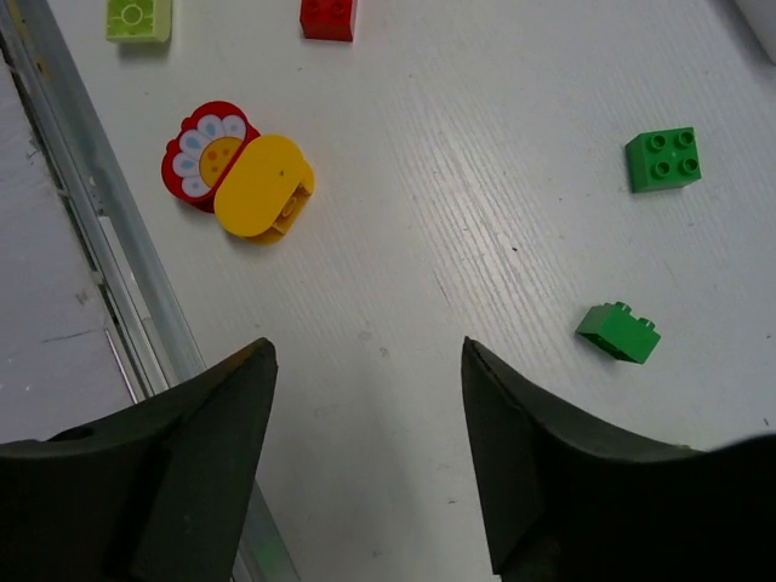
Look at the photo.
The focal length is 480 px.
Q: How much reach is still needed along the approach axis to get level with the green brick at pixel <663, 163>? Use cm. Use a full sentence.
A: The green brick at pixel <663, 163> lies ahead of the gripper tips, along the gripper axis, by 15.3 centimetres.
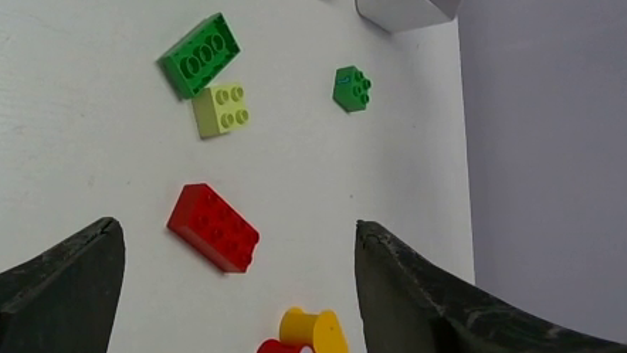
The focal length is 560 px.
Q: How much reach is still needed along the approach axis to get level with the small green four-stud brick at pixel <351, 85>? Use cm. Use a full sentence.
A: The small green four-stud brick at pixel <351, 85> lies ahead of the gripper tips, along the gripper axis, by 30.9 centimetres.
